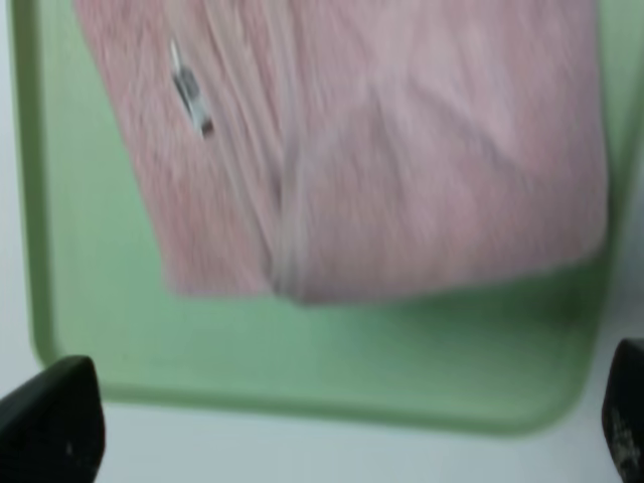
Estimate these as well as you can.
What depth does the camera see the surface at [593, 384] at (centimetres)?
Around 29.8 centimetres
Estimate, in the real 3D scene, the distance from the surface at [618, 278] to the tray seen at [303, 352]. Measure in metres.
Around 0.150 metres
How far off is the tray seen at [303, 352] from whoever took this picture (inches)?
Around 11.7 inches
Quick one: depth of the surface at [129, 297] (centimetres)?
Around 29.3 centimetres
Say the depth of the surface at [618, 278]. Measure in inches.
Around 11.1 inches
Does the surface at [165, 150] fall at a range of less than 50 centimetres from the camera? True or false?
True
